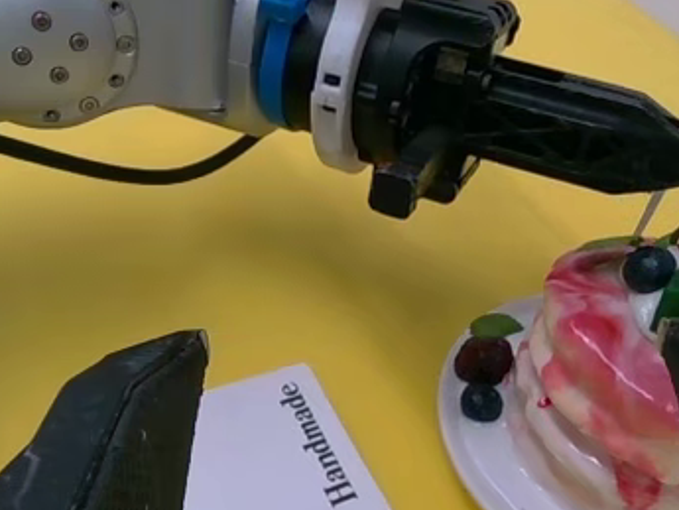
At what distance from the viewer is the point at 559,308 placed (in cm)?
22.2

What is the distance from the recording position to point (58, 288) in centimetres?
29.2

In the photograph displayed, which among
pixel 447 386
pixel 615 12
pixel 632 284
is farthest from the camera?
pixel 615 12

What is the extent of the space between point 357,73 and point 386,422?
0.12 metres

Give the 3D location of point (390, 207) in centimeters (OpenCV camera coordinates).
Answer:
(1.5, -1.3, 21.6)

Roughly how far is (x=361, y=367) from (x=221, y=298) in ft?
0.20

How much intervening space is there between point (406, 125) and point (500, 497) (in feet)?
0.39

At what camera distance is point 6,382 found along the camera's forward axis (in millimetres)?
260

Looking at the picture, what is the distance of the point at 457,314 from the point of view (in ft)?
0.99

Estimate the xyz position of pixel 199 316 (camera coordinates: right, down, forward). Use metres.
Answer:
(-0.052, 0.023, 0.288)

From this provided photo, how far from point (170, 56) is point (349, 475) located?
14.6cm

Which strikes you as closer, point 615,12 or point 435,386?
point 435,386

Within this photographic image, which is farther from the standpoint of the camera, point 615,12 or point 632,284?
point 615,12

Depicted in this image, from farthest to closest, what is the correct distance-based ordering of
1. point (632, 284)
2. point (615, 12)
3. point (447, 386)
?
point (615, 12)
point (447, 386)
point (632, 284)

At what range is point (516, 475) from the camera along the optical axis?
0.23 m

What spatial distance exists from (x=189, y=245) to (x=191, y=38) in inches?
3.68

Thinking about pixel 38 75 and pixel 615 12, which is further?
pixel 615 12

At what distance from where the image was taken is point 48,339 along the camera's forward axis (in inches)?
10.80

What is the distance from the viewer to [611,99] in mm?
229

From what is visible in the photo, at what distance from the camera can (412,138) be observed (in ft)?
0.78

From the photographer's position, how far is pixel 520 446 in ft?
0.78

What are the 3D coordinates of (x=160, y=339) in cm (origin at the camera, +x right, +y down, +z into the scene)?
(-2.2, 1.0, 9.3)

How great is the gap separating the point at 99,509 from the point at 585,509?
0.19m
